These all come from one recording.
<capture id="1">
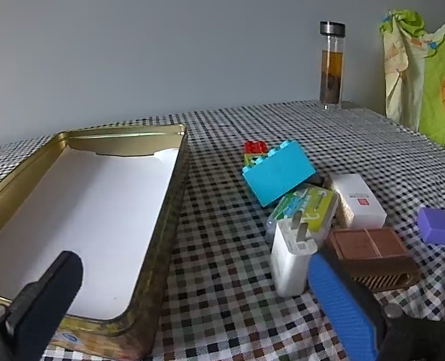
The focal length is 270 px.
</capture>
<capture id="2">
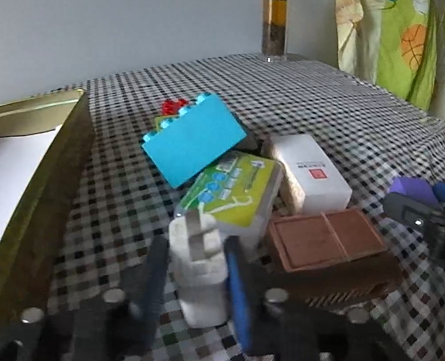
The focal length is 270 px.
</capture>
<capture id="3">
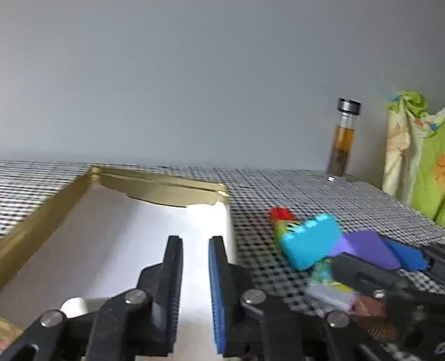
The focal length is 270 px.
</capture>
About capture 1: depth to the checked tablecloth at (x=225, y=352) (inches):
5.7
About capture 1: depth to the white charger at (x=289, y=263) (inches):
6.4
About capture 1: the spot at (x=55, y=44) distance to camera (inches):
16.6
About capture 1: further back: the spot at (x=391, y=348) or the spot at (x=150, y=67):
spot at (x=150, y=67)
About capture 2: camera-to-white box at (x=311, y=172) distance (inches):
7.4
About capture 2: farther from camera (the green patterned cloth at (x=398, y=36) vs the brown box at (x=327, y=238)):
green patterned cloth
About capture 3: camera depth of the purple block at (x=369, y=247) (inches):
6.2
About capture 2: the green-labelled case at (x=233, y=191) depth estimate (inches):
6.6
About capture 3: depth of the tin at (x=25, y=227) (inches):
8.0
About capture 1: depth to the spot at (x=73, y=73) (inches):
18.3
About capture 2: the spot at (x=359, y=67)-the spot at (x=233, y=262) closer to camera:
spot at (x=233, y=262)
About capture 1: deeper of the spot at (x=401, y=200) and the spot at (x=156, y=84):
spot at (x=156, y=84)
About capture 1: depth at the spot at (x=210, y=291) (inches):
7.4
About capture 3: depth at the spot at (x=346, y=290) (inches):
9.0
